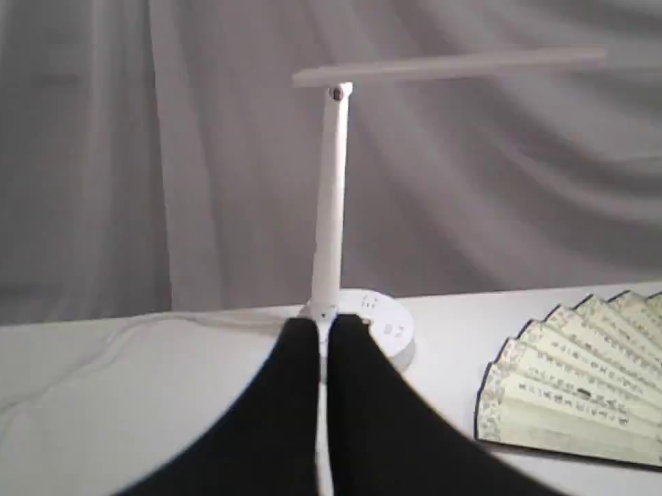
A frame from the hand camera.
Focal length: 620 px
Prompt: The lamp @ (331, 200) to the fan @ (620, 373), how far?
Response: around 38.3 centimeters

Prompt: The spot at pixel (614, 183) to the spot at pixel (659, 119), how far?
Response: around 19.7 centimeters

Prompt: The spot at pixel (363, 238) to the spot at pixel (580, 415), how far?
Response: around 104.7 centimeters

